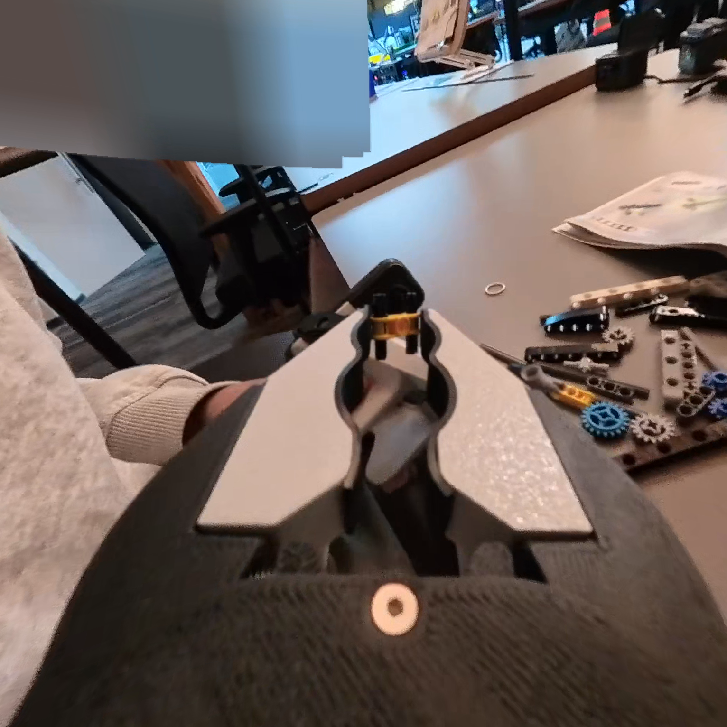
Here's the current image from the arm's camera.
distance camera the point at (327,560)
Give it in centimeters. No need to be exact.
22 centimeters
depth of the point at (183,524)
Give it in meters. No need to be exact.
0.07 meters
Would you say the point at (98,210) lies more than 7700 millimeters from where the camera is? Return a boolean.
false
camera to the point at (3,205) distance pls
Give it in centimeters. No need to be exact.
359 centimeters
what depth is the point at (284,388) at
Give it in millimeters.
96 millimeters
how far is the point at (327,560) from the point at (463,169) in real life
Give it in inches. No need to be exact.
23 inches
